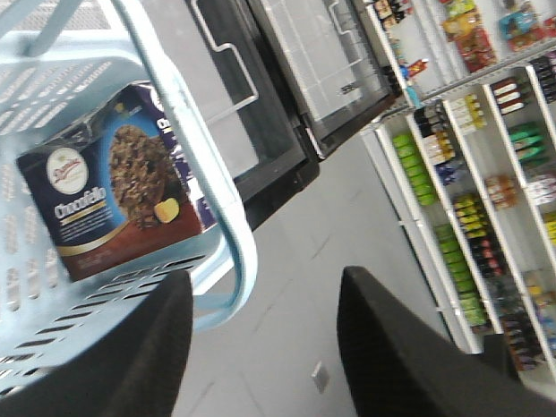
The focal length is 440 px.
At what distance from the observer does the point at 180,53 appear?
2.438 feet

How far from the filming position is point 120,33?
1.060 feet

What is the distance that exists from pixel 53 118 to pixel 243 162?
0.38 m

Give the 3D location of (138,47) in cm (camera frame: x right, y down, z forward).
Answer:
(-6.0, -7.0, 18.8)

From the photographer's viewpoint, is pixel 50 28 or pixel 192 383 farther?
pixel 192 383

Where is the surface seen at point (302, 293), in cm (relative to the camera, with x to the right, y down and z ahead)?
(12.6, 44.1, 234.1)

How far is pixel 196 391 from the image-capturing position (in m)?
1.58

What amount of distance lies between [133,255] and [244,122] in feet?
1.65

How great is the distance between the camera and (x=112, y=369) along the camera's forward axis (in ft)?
0.24

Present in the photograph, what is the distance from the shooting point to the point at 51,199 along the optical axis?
373mm

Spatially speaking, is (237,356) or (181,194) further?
(237,356)

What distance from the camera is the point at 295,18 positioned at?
111.5cm

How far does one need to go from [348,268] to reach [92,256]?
0.30 m

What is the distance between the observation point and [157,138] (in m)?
0.32

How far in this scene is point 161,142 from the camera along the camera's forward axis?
0.32m

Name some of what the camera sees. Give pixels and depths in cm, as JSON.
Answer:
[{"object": "light blue basket", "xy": [31, 77], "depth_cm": 28.6}, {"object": "cookies", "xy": [117, 188], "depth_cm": 34.5}]

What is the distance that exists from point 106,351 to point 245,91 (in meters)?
0.81

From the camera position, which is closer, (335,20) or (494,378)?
(494,378)
